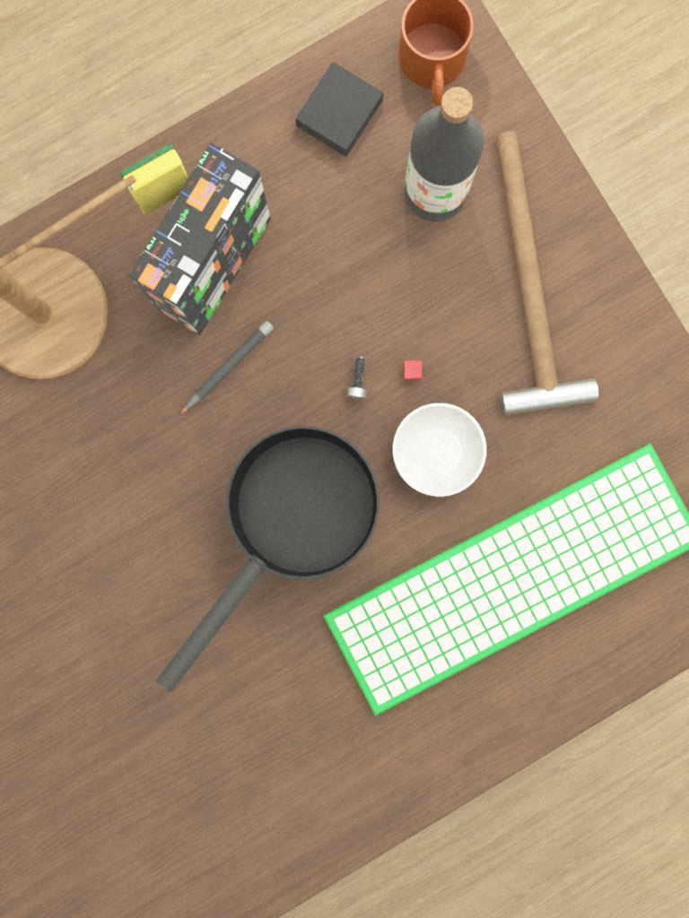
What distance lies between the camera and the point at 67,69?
8.030 feet

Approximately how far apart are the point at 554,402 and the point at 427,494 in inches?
7.30

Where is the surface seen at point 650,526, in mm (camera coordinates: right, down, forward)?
(358, 79, 1449)

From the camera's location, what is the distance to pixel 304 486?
4.802 ft

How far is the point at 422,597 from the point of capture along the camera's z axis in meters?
1.44

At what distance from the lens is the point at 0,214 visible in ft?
7.97

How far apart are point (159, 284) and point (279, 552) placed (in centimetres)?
35.9

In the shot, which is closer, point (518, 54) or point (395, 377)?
point (395, 377)

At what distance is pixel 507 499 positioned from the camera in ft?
4.81

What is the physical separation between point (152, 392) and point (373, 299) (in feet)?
0.94

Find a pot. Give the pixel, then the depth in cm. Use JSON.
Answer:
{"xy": [289, 520], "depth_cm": 146.1}

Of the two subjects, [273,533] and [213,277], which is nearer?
[213,277]

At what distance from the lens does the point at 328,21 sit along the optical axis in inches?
96.53

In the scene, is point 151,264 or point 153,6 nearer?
point 151,264

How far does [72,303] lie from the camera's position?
146.9cm

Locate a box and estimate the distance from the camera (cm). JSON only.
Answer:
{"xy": [339, 109], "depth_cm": 147.0}

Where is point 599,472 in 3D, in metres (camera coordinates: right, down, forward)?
(0.299, 0.016, 1.453)

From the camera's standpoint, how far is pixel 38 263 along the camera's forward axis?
1473 millimetres

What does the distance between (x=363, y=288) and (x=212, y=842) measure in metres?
0.68
